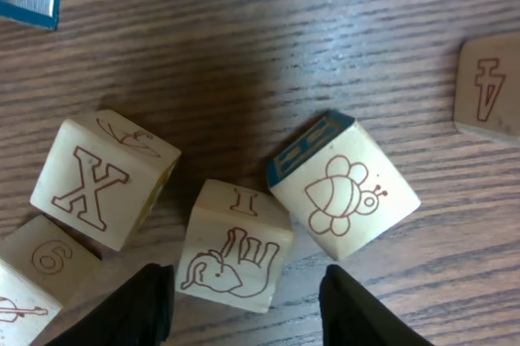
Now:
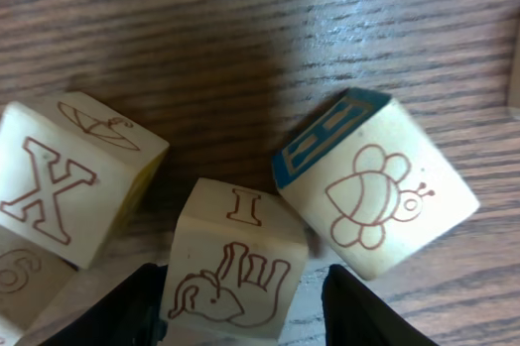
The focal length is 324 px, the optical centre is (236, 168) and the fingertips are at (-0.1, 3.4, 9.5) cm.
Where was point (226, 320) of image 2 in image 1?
[227, 291]
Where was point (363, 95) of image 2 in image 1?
[337, 116]
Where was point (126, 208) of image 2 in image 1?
[149, 203]
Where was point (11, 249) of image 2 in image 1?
[48, 239]
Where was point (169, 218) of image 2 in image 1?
[179, 213]
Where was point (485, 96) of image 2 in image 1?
[436, 113]
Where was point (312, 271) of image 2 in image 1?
[300, 257]
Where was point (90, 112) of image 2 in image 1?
[121, 126]
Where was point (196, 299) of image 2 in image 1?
[204, 273]
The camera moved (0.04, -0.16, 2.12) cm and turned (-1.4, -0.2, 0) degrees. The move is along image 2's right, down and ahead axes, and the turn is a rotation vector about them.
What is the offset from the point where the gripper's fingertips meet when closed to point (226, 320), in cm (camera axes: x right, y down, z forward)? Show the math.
Match in image 1: (227, 291)
Lens distortion: small
Corrected for the turn = (227, 291) rotated by (1.4, 0.2, 0) degrees = (228, 282)
Disparity in y = 282 - 320 = -38 px
Pixels from centre = 282 - 168 = 114 px
Depth = (focal length × move down - pixels from centre × move ahead) / disparity = (324 × (-0.16) - 114 × 2.12) / (-38) = (-51.84 - 241.68) / (-38) = -293.52 / (-38) = 7.7 cm
Right of the camera = (x - centre x) × depth / focal length = (226 - 236) × 7.7 / 324 = -0.2 cm
Down from the camera = (y - centre y) × depth / focal length = (320 - 168) × 7.7 / 324 = 3.6 cm
Offset = (right, down, depth) - fingertips = (-0.2, 3.6, 7.7) - (-0.1, 3.4, 9.5) = (-0.1, 0.2, -1.8) cm
Is that point where the fingertips would close? yes
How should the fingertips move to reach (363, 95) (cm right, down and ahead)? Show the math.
Match in image 1: (337, 116)
Lens distortion: small
Corrected for the turn = (337, 116) rotated by (1.4, 0.2, 0) degrees = (339, 108)
Disparity in x = 339 - 363 = -24 px
Pixels from centre = 339 - 236 = 103 px
Depth = (focal length × move right - pixels from centre × move ahead) / disparity = (324 × 0.04 - 103 × 2.12) / (-24) = (12.96 - 218.36) / (-24) = -205.4 / (-24) = 8.6 cm
Right of the camera = (x - centre x) × depth / focal length = (363 - 236) × 8.6 / 324 = 3.4 cm
Down from the camera = (y - centre y) × depth / focal length = (95 - 168) × 8.6 / 324 = -1.9 cm
Offset = (right, down, depth) - fingertips = (3.4, -1.9, 8.6) - (-0.1, 3.4, 9.5) = (3.5, -5.3, -0.9) cm
Is that point where the fingertips would close? no
